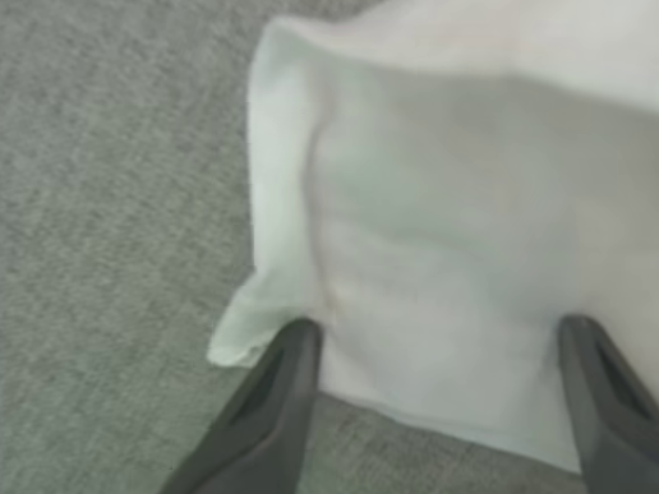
Would pixel (x=404, y=209) be more than 0.05 m from the camera in this shot? Answer yes or no. Answer: Yes.
Measure how far pixel (x=40, y=430) and pixel (x=202, y=120) are from each other. Answer: 0.06 m.
Where along the depth axis is pixel (x=40, y=430), counting from the camera? Answer: 0.11 m.
Please tell me the depth of pixel (x=441, y=298) as seen from the camera. Answer: 0.09 m.
What's the length of the vector from pixel (x=404, y=209) to pixel (x=137, y=119)? Answer: 0.04 m.
depth from camera for pixel (x=488, y=370) Answer: 0.09 m.
What distance is pixel (x=429, y=208) from the camera at? Answer: 0.09 m.
How far is pixel (x=429, y=208) to pixel (x=488, y=370)? Answer: 0.03 m.
